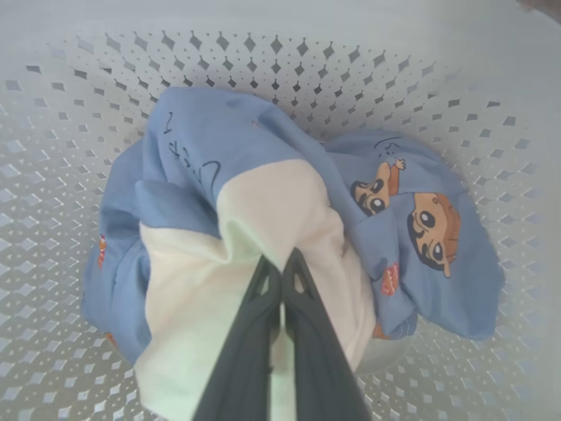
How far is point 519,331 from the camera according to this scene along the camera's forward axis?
0.426ft

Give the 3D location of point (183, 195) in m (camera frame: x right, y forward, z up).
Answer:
(-0.043, 0.128, 0.007)

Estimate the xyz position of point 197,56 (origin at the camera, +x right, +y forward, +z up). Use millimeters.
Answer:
(-36, 122, 67)

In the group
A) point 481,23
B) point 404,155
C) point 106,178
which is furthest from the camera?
point 106,178

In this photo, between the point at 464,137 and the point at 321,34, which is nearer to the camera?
the point at 321,34

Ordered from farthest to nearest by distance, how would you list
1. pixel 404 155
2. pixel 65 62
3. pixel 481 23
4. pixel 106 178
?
pixel 106 178 → pixel 404 155 → pixel 65 62 → pixel 481 23

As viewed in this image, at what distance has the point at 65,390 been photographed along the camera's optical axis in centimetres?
16.6

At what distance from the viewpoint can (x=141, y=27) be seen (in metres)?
0.105

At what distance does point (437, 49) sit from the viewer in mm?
107

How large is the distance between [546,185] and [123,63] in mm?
189

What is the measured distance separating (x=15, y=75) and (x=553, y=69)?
0.207 m

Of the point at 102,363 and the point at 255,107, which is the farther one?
the point at 102,363

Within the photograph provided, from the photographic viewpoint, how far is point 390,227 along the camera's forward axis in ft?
0.408

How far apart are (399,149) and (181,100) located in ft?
0.372

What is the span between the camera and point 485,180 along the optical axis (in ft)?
0.470

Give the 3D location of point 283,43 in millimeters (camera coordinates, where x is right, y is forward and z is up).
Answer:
(1, 114, 68)

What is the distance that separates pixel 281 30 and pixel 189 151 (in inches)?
2.41

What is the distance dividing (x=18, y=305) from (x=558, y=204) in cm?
26.4

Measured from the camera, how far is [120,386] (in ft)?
0.621

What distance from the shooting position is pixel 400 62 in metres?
0.118

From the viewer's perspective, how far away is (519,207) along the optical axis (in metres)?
0.129

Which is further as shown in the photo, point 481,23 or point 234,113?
point 234,113

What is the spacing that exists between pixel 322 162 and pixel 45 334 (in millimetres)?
186
